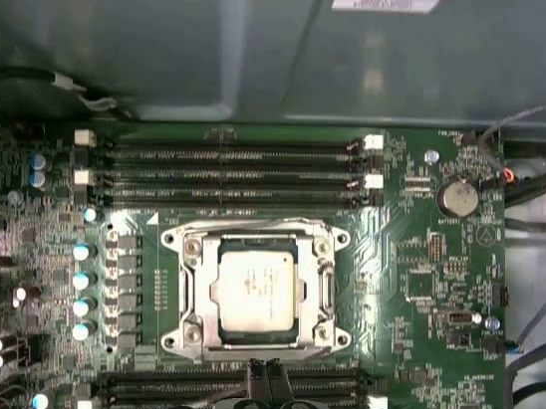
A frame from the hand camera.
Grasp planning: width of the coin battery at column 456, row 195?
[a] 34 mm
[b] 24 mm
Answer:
b
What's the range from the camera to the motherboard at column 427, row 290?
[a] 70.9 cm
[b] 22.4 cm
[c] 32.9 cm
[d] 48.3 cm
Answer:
b
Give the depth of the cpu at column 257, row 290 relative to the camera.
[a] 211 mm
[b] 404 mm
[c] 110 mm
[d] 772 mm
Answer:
a
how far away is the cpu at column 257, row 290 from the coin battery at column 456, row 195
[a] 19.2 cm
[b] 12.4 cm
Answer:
b
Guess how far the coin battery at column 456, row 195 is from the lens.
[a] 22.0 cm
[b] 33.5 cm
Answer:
a
